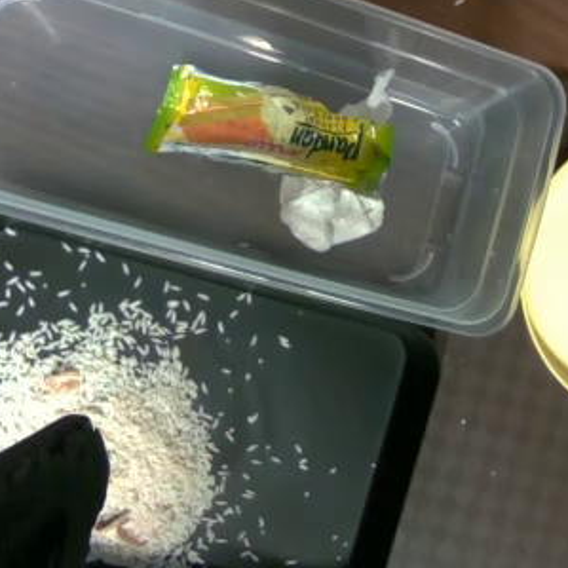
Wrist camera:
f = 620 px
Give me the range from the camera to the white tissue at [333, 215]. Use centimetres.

34.3 cm

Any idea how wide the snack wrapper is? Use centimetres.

4.4 cm

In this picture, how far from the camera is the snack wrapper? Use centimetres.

34.0 cm

